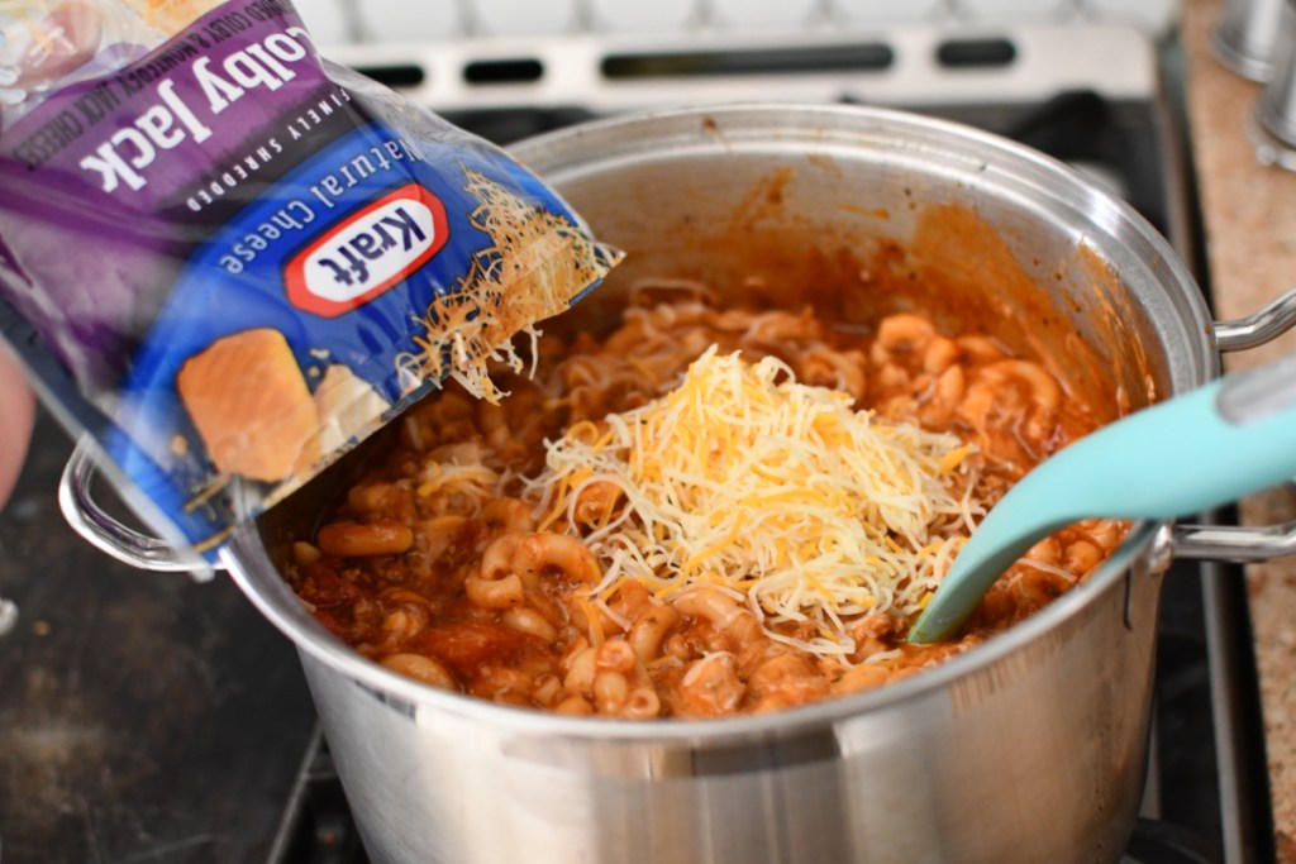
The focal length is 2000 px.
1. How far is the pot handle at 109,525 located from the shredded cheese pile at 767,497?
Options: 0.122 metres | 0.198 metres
0.198 metres
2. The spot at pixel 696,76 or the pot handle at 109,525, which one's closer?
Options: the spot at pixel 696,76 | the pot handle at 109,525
the pot handle at 109,525
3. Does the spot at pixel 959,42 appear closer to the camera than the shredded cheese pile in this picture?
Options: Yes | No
No
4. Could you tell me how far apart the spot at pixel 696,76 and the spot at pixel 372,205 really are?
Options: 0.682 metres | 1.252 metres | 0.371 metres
0.371 metres
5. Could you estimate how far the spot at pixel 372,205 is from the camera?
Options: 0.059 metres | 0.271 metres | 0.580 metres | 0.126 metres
0.580 metres
